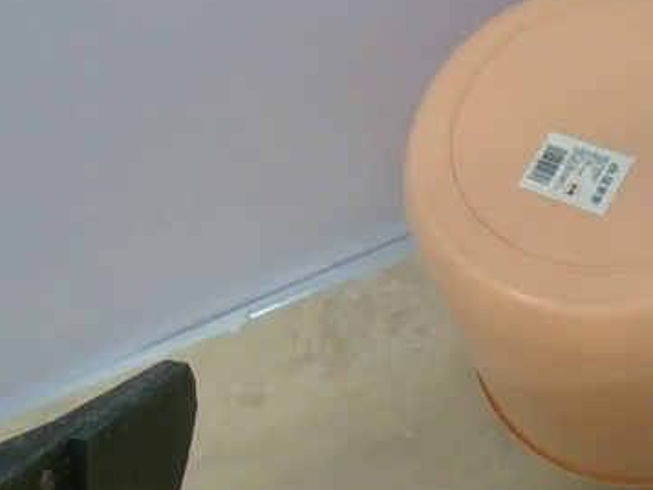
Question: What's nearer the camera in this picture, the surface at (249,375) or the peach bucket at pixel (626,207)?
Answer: The peach bucket at pixel (626,207)

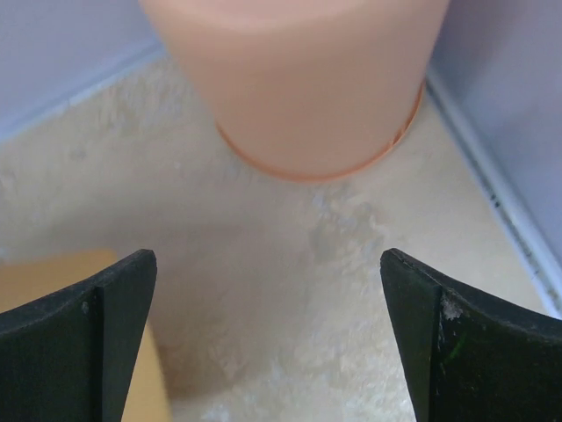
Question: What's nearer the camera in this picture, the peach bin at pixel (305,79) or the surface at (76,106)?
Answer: The peach bin at pixel (305,79)

